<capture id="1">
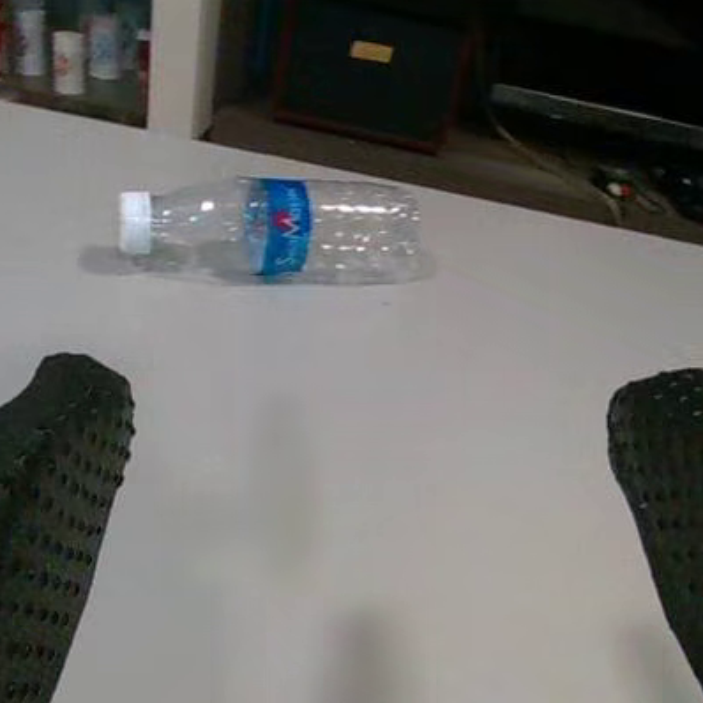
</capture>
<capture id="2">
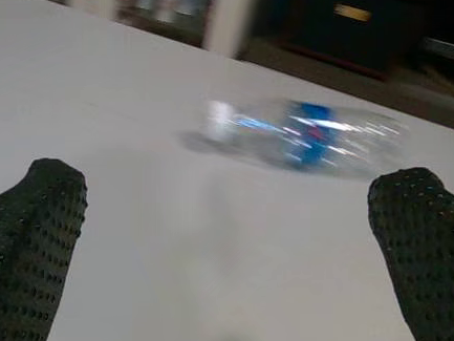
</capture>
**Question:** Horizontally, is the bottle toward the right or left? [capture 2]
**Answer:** right

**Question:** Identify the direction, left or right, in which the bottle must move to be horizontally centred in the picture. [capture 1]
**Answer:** right

